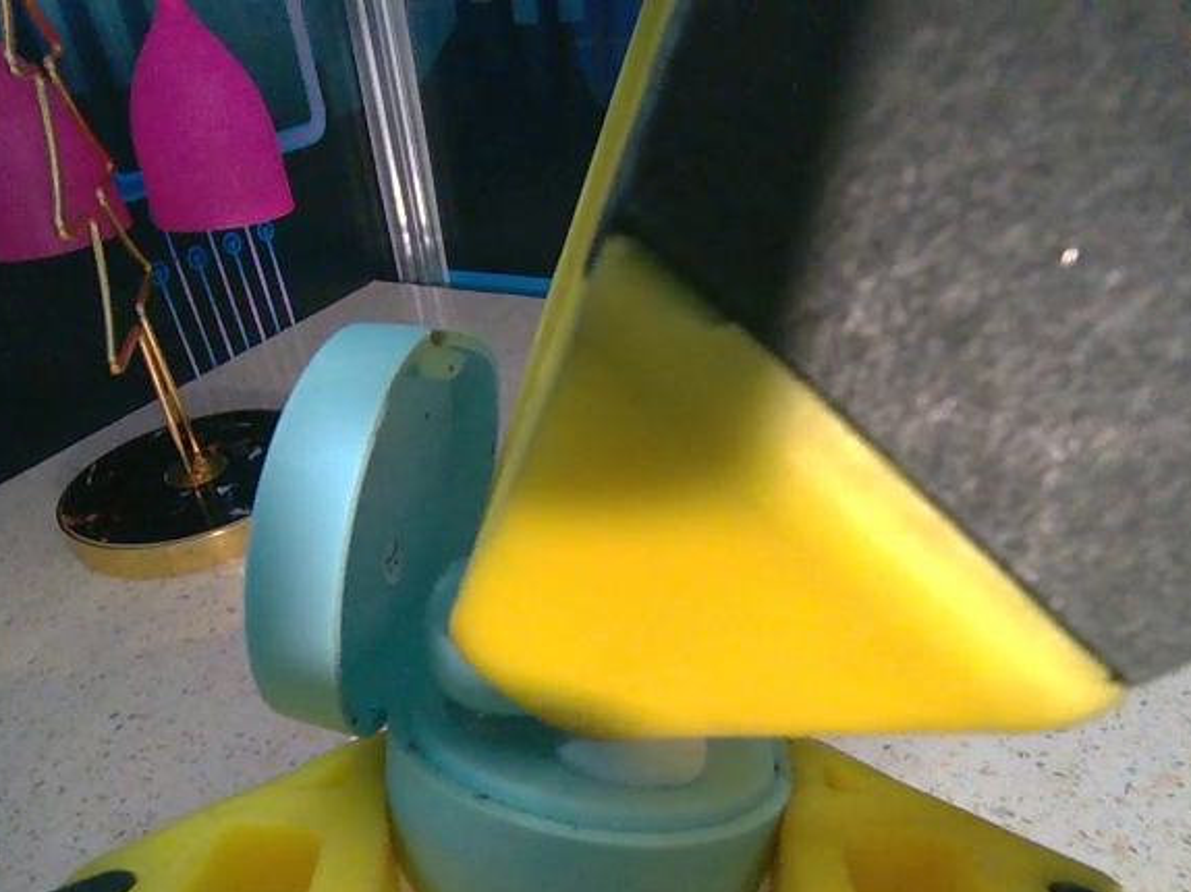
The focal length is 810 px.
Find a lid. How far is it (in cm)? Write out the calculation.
Position in the image: (374, 486)
Edge pixels: (315, 722), (414, 326)
Size in the image = √((414 - 315)² + (722 - 326)²) = 408 px
Actual size ≈ 3.6 cm
Depth = focal length × actual size / size in the image = 810 × 3.6 / 408 = 7.1 cm
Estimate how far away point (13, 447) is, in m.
0.537
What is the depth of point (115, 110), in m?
0.554
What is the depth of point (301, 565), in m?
0.060
